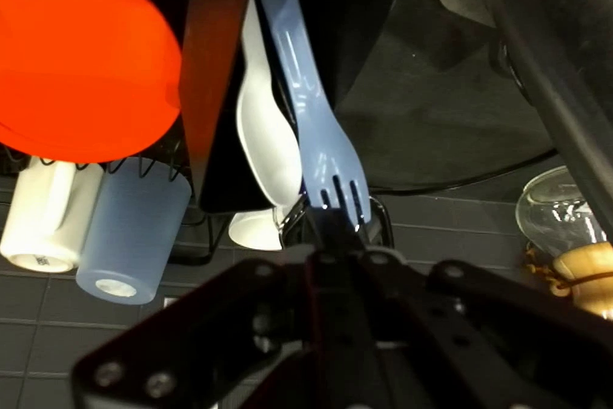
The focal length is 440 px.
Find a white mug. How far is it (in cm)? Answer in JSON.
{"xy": [55, 192], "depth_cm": 37.7}
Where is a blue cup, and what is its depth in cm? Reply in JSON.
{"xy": [141, 203], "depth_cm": 40.2}
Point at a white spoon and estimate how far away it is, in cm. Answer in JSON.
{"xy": [268, 140], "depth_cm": 19.8}
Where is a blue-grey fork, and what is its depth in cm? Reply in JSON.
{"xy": [332, 170], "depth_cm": 19.1}
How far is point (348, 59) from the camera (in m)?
0.186
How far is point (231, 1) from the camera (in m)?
0.155
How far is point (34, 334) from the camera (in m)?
0.430
